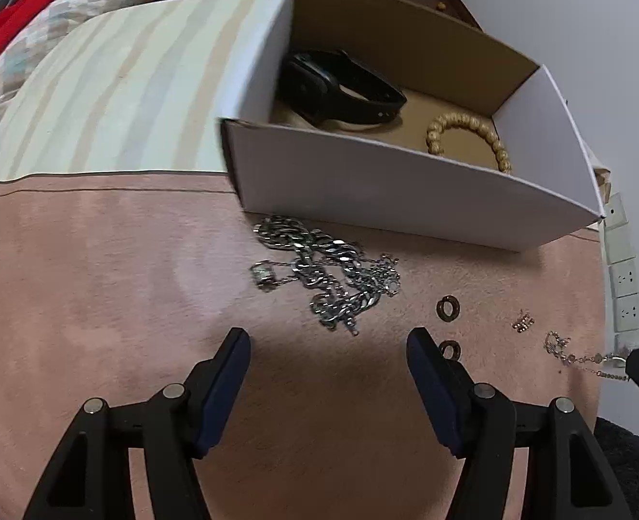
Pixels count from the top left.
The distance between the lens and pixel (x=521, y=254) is 16 centimetres.
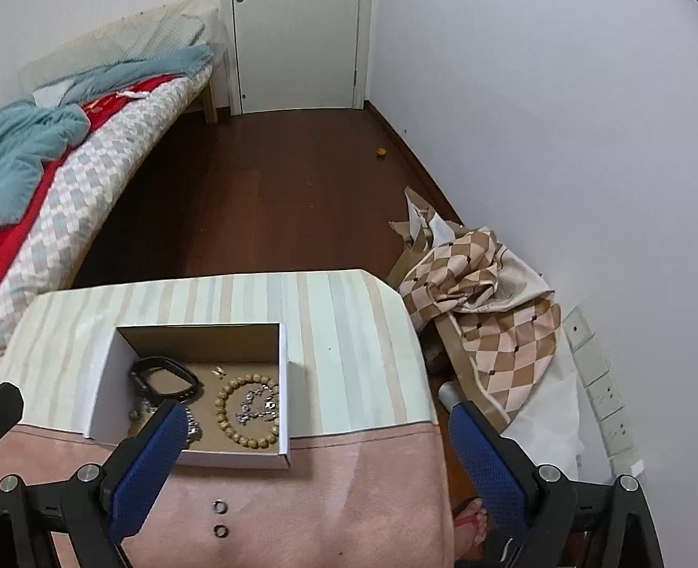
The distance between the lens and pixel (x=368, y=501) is 25 centimetres.
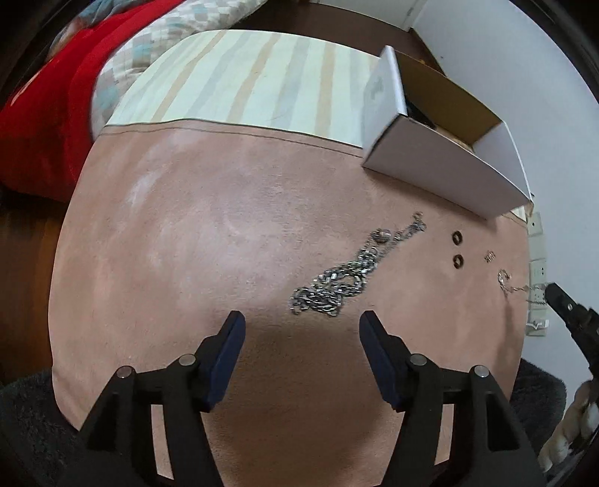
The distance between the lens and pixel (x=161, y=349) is 13 centimetres.
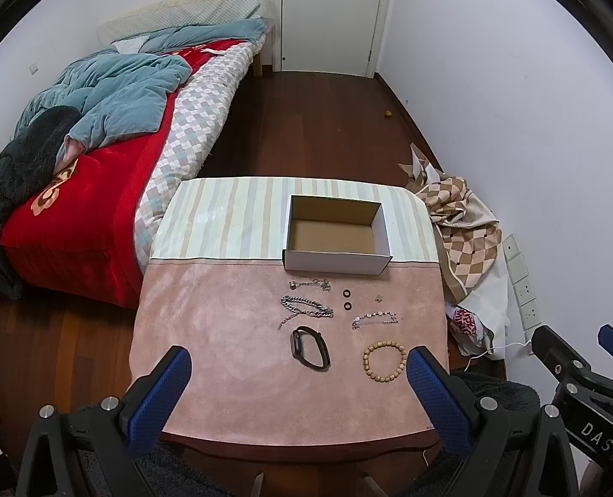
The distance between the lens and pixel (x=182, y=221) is 51 centimetres.
